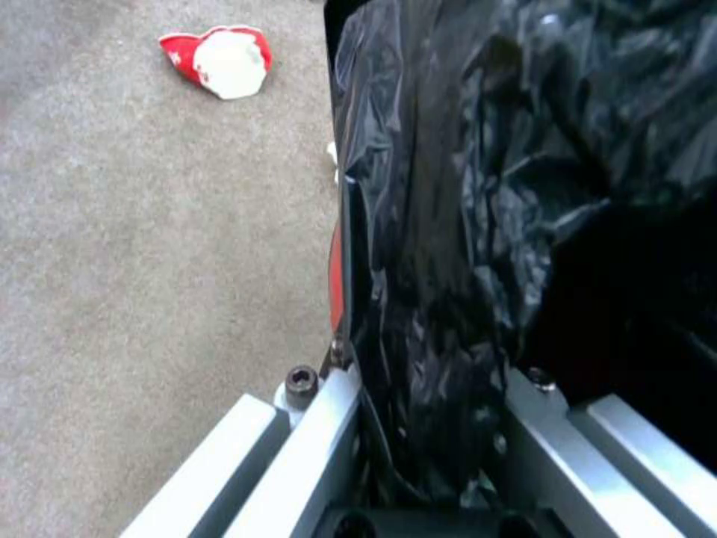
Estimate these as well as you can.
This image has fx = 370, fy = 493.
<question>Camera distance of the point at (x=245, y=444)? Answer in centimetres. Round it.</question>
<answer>7</answer>
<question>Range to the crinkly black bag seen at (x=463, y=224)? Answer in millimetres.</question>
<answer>64</answer>
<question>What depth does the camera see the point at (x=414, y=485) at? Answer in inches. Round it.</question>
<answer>3</answer>
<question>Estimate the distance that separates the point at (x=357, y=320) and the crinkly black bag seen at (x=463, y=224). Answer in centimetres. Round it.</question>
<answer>3</answer>
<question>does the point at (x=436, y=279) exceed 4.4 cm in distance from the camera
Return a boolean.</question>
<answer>true</answer>
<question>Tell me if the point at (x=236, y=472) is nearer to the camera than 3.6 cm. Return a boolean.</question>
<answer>false</answer>
